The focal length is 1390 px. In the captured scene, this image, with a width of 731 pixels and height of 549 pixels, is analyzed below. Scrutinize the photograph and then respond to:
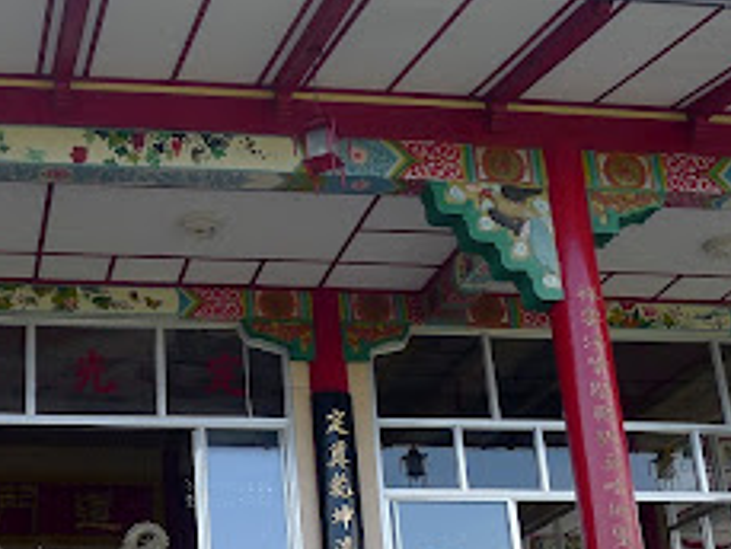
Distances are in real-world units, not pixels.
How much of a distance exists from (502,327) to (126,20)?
4.25 meters

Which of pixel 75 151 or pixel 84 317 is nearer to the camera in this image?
pixel 75 151

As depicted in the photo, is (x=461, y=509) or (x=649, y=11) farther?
(x=461, y=509)

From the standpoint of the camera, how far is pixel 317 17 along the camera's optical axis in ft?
21.1

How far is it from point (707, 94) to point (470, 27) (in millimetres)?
1561

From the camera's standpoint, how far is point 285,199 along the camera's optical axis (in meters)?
7.89

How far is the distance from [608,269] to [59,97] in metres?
4.12

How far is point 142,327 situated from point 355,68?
2768mm

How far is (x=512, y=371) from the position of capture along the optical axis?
9823 mm

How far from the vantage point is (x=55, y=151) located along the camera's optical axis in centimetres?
684

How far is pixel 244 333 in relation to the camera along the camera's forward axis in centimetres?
913

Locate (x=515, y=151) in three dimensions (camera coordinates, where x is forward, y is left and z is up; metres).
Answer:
(7.54, -0.76, 0.63)

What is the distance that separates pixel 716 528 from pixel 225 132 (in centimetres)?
503

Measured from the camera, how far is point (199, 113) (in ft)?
23.2

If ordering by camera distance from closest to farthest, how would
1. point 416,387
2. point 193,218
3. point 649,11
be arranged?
point 649,11
point 193,218
point 416,387

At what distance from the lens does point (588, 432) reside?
6756 millimetres

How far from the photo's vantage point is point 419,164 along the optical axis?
738cm

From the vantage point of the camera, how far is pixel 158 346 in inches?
355

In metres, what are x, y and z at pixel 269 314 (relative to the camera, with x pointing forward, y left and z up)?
(9.19, 0.63, -0.26)

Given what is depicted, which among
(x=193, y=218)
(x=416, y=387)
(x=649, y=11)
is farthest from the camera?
(x=416, y=387)

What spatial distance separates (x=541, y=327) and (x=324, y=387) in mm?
1628

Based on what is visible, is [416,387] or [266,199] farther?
[416,387]

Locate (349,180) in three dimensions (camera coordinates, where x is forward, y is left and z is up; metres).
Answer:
(7.27, 0.09, 0.48)
